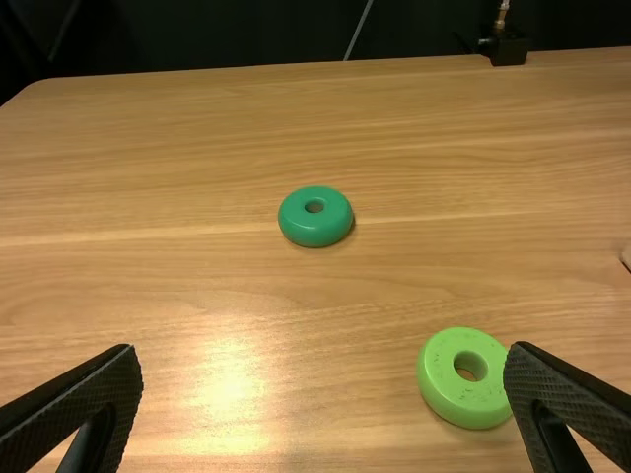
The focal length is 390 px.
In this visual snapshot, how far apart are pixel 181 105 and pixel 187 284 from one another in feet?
0.970

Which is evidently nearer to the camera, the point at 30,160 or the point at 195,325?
the point at 195,325

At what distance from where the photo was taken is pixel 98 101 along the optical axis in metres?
0.498

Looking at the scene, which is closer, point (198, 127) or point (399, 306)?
point (399, 306)

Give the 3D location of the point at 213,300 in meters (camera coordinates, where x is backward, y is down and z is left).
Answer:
(-0.260, 0.044, 0.071)

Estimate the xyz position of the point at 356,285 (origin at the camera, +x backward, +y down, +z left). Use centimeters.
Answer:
(-26.5, 3.5, -2.6)

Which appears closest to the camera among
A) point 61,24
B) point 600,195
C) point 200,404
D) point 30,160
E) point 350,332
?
point 200,404

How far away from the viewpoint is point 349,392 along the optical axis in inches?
8.27

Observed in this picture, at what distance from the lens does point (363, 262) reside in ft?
0.915

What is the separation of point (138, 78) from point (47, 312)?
0.412 metres

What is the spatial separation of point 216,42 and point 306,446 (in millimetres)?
576

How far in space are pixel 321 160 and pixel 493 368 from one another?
246 millimetres

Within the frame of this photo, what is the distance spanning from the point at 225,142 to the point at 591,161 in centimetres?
36.0

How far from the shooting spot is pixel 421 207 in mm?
320

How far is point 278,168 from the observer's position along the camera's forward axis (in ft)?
1.210

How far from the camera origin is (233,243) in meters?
0.298

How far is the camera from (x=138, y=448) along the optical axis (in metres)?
0.194

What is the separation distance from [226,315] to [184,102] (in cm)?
33.9

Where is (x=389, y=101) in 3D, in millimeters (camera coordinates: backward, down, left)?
(-462, -159, -85)

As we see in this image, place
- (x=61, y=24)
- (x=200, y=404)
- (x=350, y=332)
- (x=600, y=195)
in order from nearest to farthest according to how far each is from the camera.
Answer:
(x=200, y=404) < (x=350, y=332) < (x=600, y=195) < (x=61, y=24)

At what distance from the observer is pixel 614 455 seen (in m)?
0.055

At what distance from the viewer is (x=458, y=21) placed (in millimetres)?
589

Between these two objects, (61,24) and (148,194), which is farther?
(61,24)
